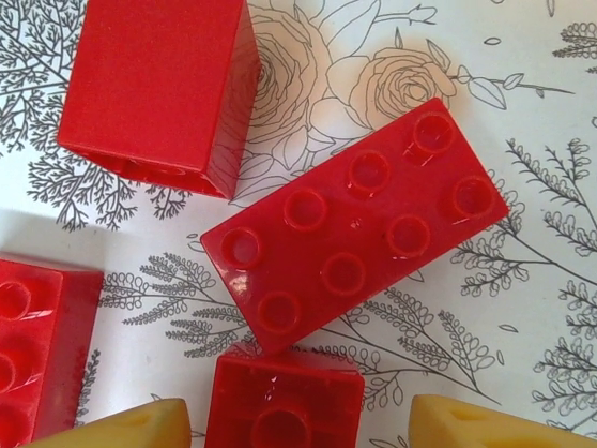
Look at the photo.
1. need width of the long red brick near <362, 220>
Use m.
0.031
2. What's the distance to the small red brick near <281, 439> from the camera position in m?
0.090
3. Could you tell me how long the long red brick near <362, 220> is in the real world in m?
0.063
4. How far are the small red brick near <281, 439> and the red block near <158, 86> from each other in m?
0.078
5. Estimate how far from the lens the red block near <158, 86> is. Use m.
0.083
